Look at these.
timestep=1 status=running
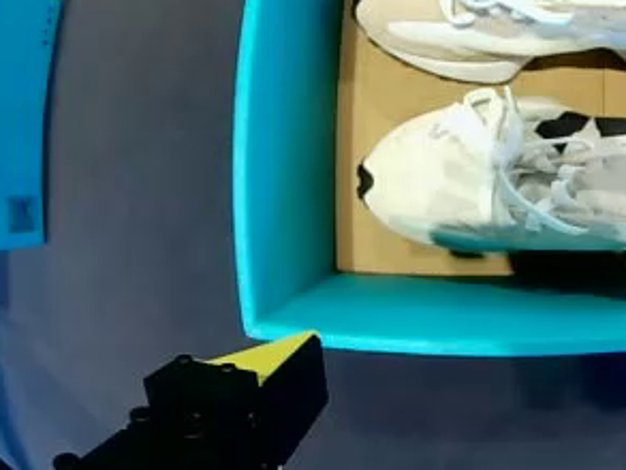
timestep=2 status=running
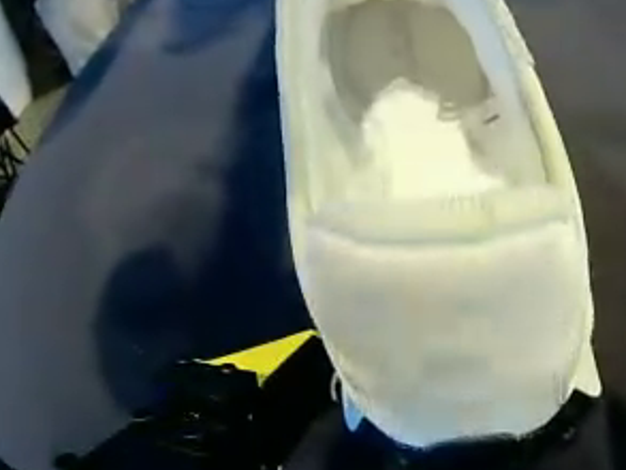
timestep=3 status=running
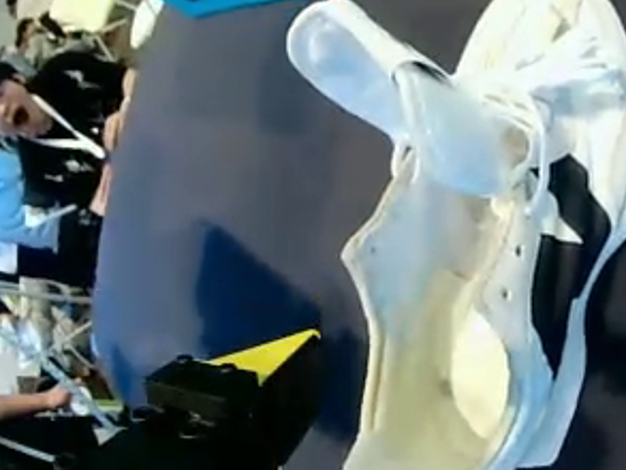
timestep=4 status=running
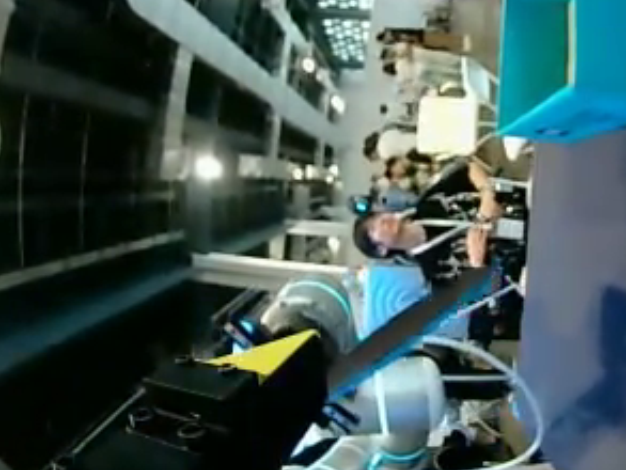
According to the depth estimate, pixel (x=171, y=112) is 629.6 centimeters from the camera.
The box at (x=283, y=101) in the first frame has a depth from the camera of 26.0 centimeters.
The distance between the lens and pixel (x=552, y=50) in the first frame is 23.1 centimeters.
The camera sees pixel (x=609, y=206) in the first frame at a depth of 20.1 centimeters.
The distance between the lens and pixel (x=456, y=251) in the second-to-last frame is 18.1 centimeters.
